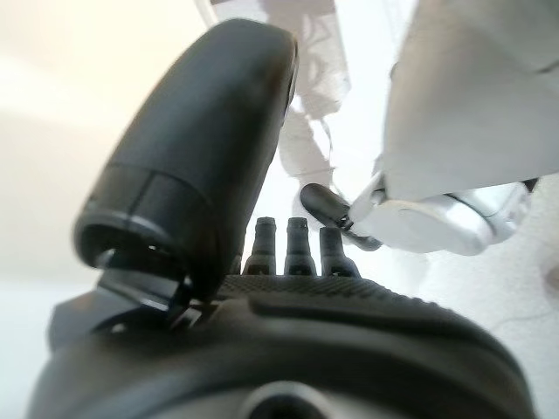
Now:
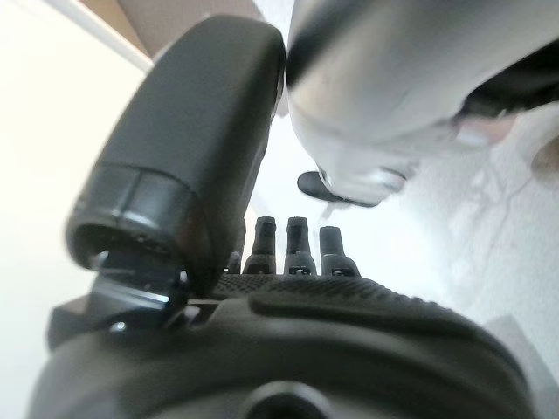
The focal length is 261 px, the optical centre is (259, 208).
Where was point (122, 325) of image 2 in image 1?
moved
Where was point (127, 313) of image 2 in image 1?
moved
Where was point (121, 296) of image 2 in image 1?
moved
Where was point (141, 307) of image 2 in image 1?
moved
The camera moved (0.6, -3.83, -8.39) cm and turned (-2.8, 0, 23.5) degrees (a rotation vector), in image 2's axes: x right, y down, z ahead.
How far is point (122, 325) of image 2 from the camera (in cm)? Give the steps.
Match in image 1: it moved, so can't triangulate
Depth: about 5.3 cm
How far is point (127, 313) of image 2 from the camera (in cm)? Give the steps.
Match in image 1: it moved, so can't triangulate
Depth: about 5.3 cm
